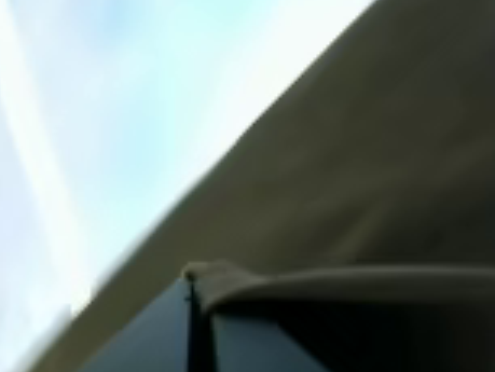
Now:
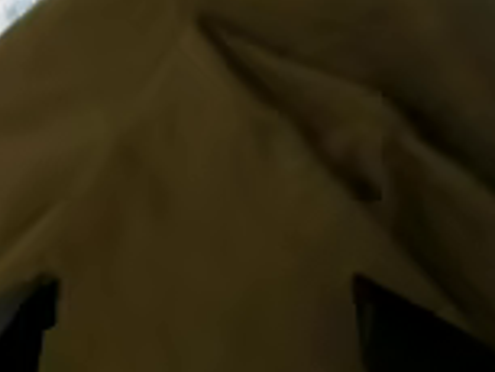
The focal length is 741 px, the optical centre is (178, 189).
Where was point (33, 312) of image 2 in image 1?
on the gripper
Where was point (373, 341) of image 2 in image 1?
on the gripper
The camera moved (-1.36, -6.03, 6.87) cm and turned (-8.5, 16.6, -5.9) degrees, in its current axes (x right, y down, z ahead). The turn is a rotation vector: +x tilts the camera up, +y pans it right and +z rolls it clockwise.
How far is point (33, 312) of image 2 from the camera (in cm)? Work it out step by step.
Match in image 1: it moves with the camera, so can't triangulate
Depth: about 17.6 cm
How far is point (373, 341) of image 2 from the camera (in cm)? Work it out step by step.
Match in image 1: it moves with the camera, so can't triangulate
Depth: about 17.3 cm
